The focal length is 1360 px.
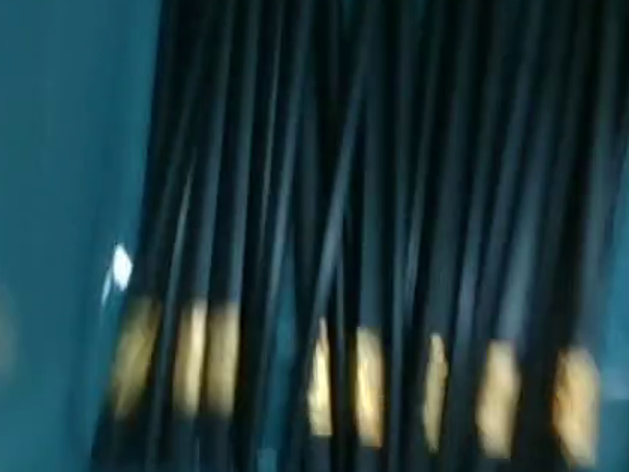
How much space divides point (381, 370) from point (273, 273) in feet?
0.10

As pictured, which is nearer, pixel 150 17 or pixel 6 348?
pixel 6 348

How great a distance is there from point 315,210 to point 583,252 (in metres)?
0.06

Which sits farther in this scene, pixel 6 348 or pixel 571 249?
pixel 571 249

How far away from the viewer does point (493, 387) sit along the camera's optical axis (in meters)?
0.30

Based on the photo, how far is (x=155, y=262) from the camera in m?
0.30

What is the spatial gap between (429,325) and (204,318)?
4.9 cm

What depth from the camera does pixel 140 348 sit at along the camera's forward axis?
0.972ft

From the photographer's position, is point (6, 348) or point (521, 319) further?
point (521, 319)

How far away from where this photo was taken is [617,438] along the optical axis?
0.30m

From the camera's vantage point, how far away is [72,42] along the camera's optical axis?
0.890 feet

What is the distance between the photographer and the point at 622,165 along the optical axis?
30.2 cm

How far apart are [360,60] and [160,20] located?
0.04 metres

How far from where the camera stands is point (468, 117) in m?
0.30

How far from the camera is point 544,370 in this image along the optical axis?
0.30 m

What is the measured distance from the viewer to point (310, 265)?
0.30m

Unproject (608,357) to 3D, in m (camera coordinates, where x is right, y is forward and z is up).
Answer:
(0.064, 0.300, -0.027)

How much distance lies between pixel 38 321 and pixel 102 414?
0.04 m

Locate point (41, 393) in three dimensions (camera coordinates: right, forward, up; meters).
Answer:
(-0.055, 0.270, -0.032)

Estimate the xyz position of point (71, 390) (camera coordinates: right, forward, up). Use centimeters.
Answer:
(-5.2, 28.4, -3.3)

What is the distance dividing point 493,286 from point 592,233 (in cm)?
2.4
